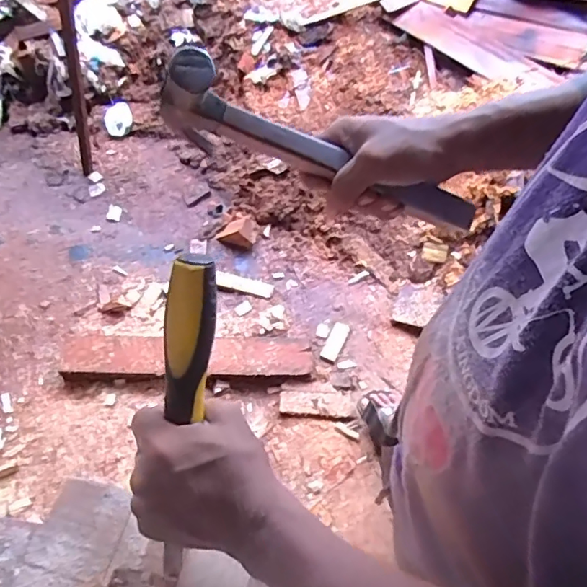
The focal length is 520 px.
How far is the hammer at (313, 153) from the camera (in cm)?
40.8
